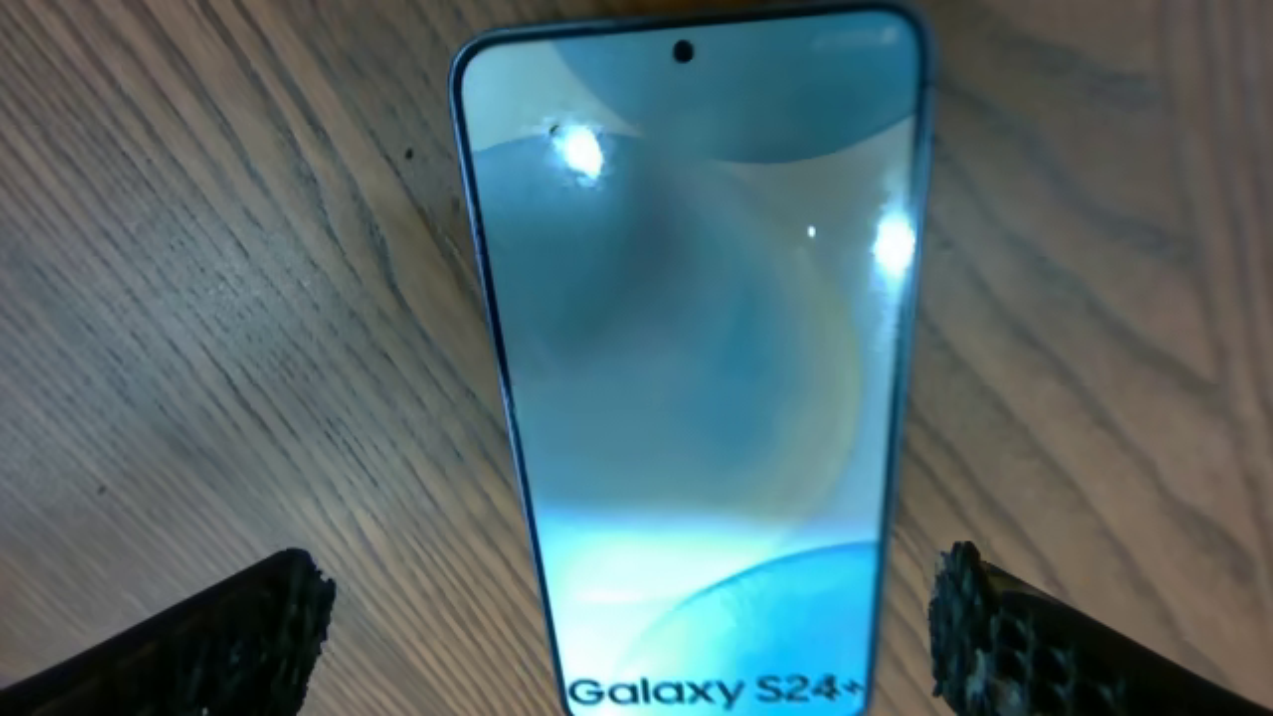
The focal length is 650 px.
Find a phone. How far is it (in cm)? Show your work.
Location: (695, 358)
Edges: (498, 358), (908, 358)
Span in pixels = 908 - 498 = 410 px
Actual span ≈ 7.6 cm
Depth = focal length * actual span / span in pixels = 650 * 7.6 / 410 = 12.0 cm
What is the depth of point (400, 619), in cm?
15.9
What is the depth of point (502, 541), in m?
0.149
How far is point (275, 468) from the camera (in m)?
0.142
